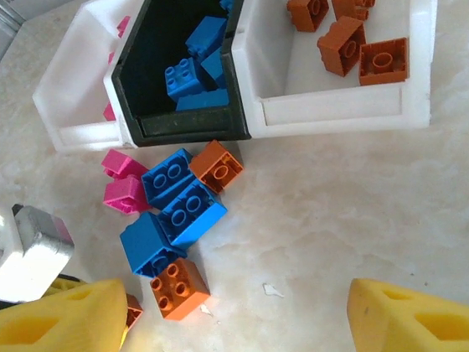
Ranking the objects by how close they appear to the image's bottom edge, closest first, does the small orange-brown plastic brick seen at (308, 6) rank above the orange lego seen at (180, 289)? Return JSON.
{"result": "no"}
If the pink lego seen at (124, 196) were pushed to the left in the image, would it end up nearer the photo's centre? Return JSON.
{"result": "no"}
Say someone nudges the small orange-brown plastic brick seen at (308, 6) straight away from the middle of the picture. Would it slide right or left? Return JSON.
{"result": "right"}
Suppose someone exchanges the positions of the small orange-brown plastic brick seen at (308, 6) and the orange lego seen at (180, 289); where would the small orange-brown plastic brick seen at (308, 6) sit relative to the orange lego seen at (180, 289) in the photo, right or left? Return JSON.
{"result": "left"}
Moving sideways at a steady speed, the pink lego seen at (124, 196) would exit the picture quickest by heading which way, left or right? Return JSON.
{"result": "left"}
